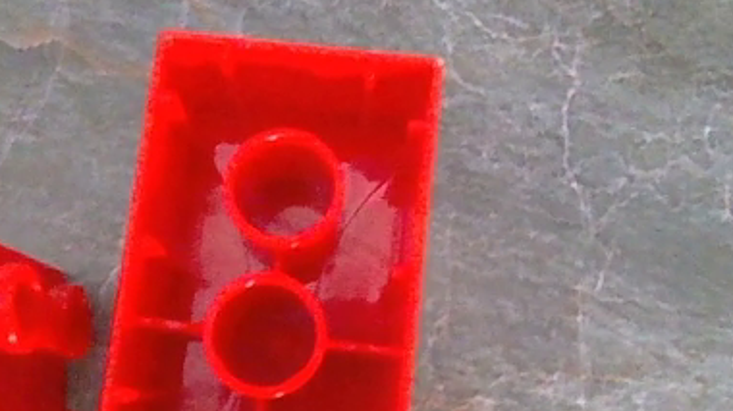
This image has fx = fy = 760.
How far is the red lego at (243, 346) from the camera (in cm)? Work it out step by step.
Physical size ≈ 3.1 cm
Endpoints: (114, 332), (411, 366)
Size in the image = √((411 − 114)² + (366 − 332)²) = 299 px
Depth = focal length × physical size ÷ size in the image = 760 × 3.1 ÷ 299 = 7.9 cm
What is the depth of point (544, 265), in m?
0.10
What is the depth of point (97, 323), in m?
0.10
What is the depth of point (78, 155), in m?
0.10
